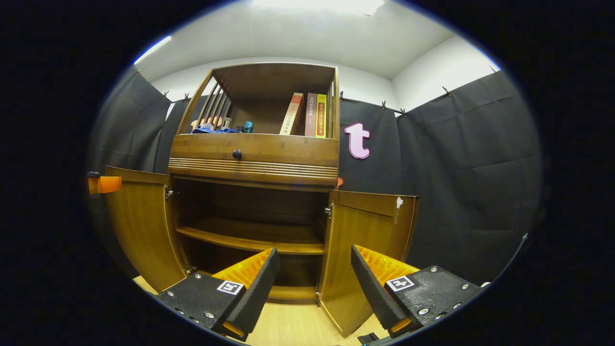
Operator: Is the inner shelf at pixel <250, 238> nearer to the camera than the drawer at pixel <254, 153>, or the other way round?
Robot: drawer
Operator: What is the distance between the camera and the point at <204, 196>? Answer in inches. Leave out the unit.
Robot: 26.5
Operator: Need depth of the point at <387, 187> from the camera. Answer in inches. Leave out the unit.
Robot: 41.1
